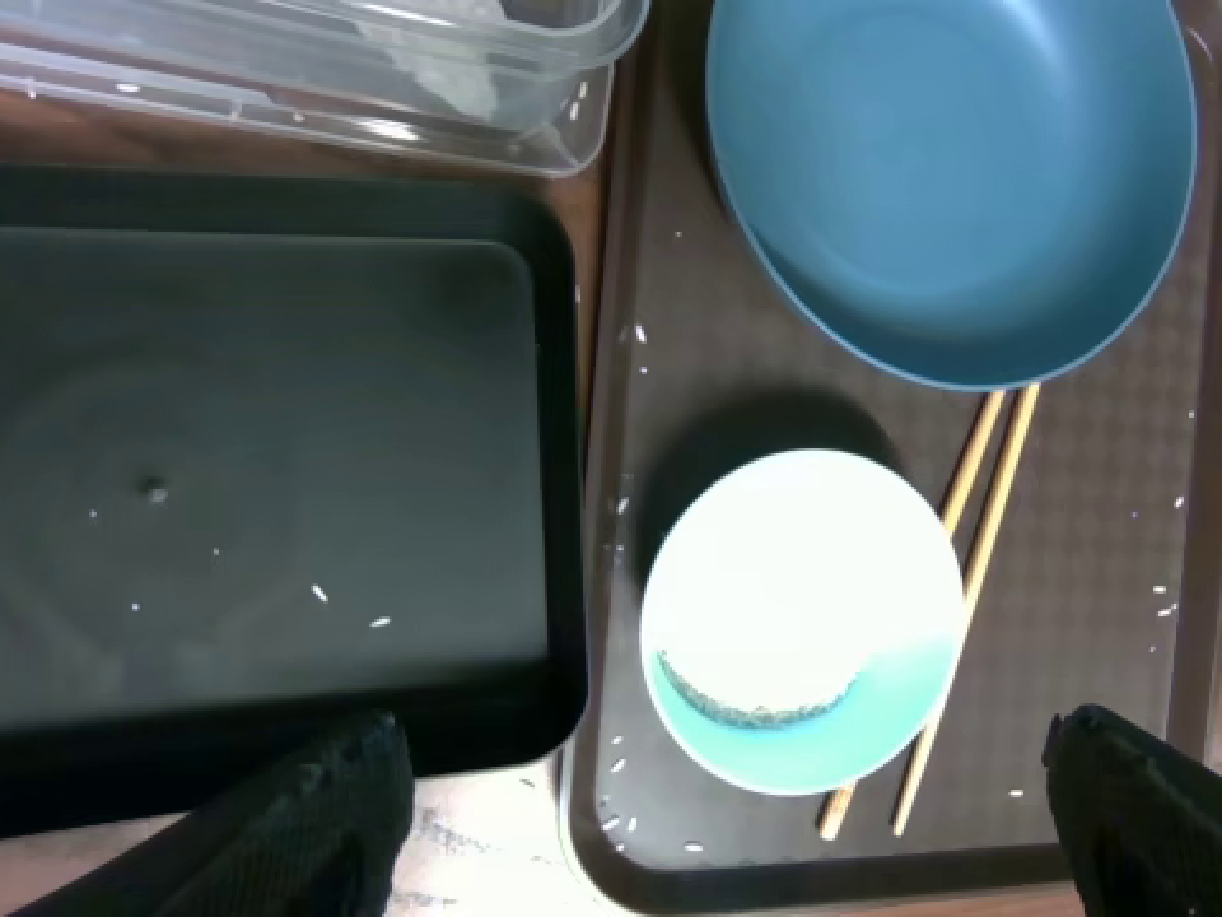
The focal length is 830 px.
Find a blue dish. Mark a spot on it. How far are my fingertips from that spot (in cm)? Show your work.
Where the fingertips would meet: pixel (715, 753), depth ≈ 9.5 cm
Blue dish: pixel (958, 136), depth ≈ 34.4 cm
Ahead = object depth − fingertip depth = 34.4 − 9.5 = 24.9 cm
Right of the fingertips ≈ 9.9 cm
Down from the fingertips ≈ -16.9 cm
Distance = √(ahead² + right² + down²) = √(24.9² + 9.9² + (-16.9)²) = 31.7 cm
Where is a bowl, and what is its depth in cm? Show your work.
Pixel: (805, 615)
Edge pixels: (801, 452), (801, 793)
Size in pixels = 793 − 452 = 341 px
Physical size ≈ 12.4 cm
Distance from the camera = focal length × physical size / size in pixels = 830 × 12.4 / 341 = 30.2 cm
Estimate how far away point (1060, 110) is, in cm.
34.5
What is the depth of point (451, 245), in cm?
28.9
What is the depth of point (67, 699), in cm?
26.2
